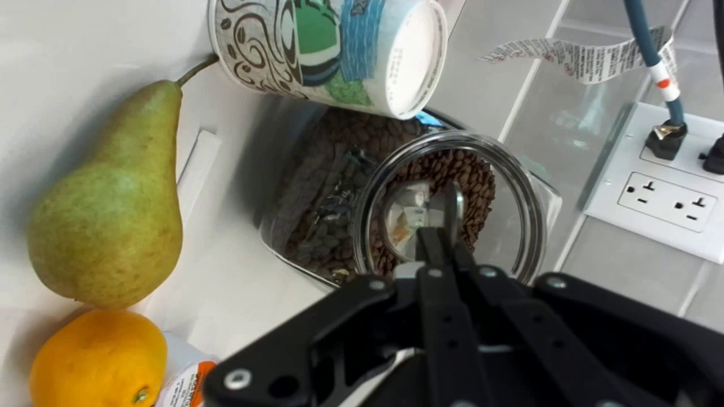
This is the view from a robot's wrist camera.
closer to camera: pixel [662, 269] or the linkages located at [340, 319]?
The linkages located at [340, 319].
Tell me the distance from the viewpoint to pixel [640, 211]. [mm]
380 millimeters.
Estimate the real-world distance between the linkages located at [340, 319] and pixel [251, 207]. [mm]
232 millimeters.
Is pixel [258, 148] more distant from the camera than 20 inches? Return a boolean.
False
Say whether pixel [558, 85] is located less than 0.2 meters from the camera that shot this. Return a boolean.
False
